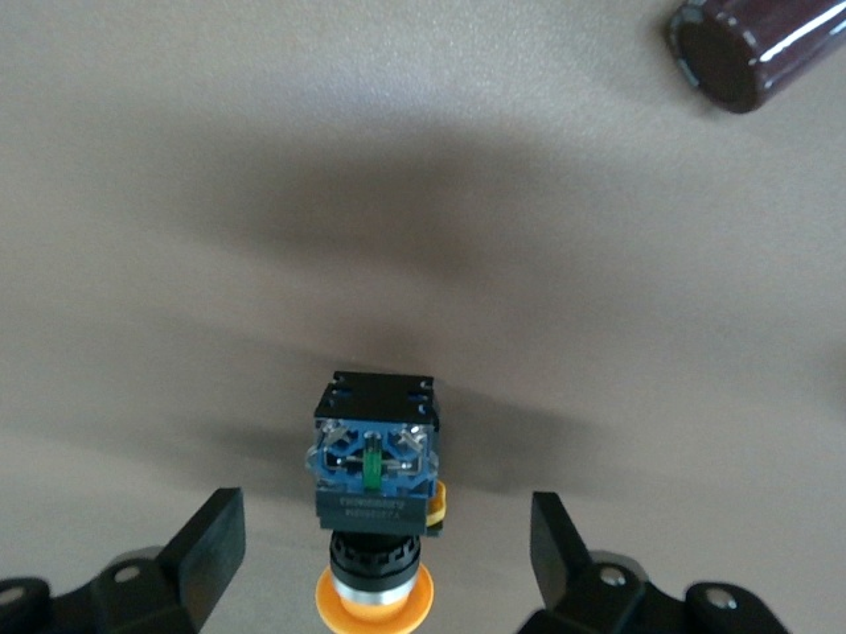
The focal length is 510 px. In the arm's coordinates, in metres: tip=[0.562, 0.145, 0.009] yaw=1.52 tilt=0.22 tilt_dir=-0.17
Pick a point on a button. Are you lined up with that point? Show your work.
Button: pixel (377, 489)
Where the gripper would land: (392, 505)
Error right in the picture ≈ -0.003 m
Error up in the picture ≈ 0.017 m
Picture right, in the arm's axes = (cos(yaw), sin(yaw)) = (cos(1.52), sin(1.52)) = (0.051, 0.999)
Picture up, in the arm's axes = (-sin(yaw), cos(yaw)) = (-0.999, 0.051)
Move = error right × picture right + error up × picture up = -0.003 × (0.051, 0.999) + 0.017 × (-0.999, 0.051) = (-0.017, -0.002) m
New position = tip + move = (0.562, 0.145) + (-0.017, -0.002) = (0.545, 0.143) m
Distance to move = √((-0.017)² + (-0.002)²) = 0.017 m
Lined up (within 0.02 m)? 0.017 < 0.02, so yes
